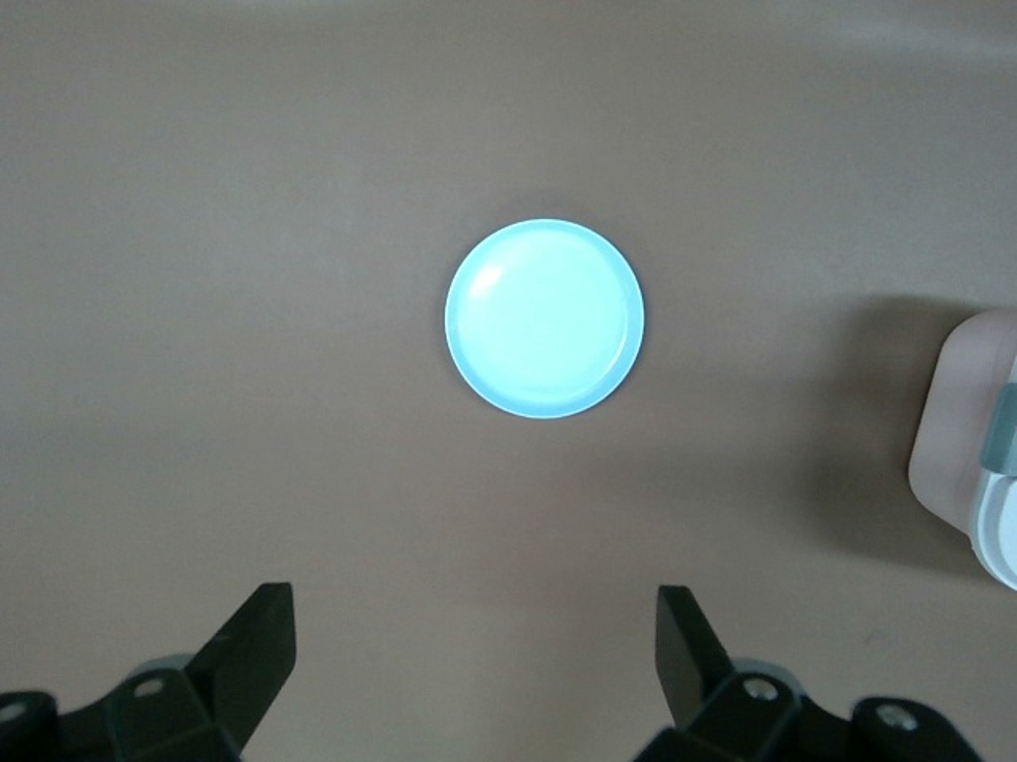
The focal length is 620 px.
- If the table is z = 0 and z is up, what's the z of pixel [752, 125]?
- 0.000 metres
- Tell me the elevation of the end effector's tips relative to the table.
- 0.446 metres
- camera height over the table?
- 0.600 metres
